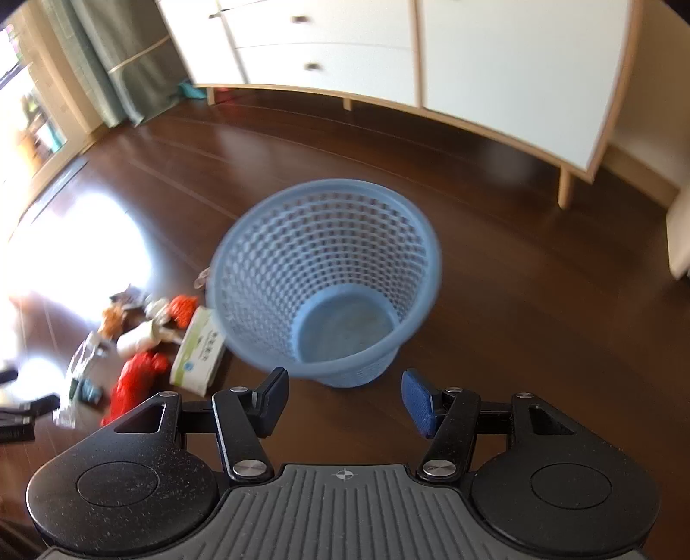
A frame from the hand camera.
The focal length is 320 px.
(1) Estimate depth: the spot at (169, 129). Use a full sentence.
Solution: In camera coordinates, the spot at (169, 129) has a depth of 113.8 centimetres.
(2) What depth would a depth sensor at the camera report for the spot at (139, 192)? Use a full sentence.
Solution: The estimated depth of the spot at (139, 192) from the camera is 86.3 centimetres.
(3) Does the camera see the spot at (218, 66) from a shorter distance than the spot at (488, 107)?
Solution: No
(4) In this image, is the spot at (448, 142) over 100 centimetres away from the camera?
Solution: No
(5) Let me check the distance from the spot at (303, 175) to the spot at (488, 107). Use a full sentence.
Solution: In the real scene, the spot at (303, 175) and the spot at (488, 107) are separated by 44.9 centimetres, point to point.
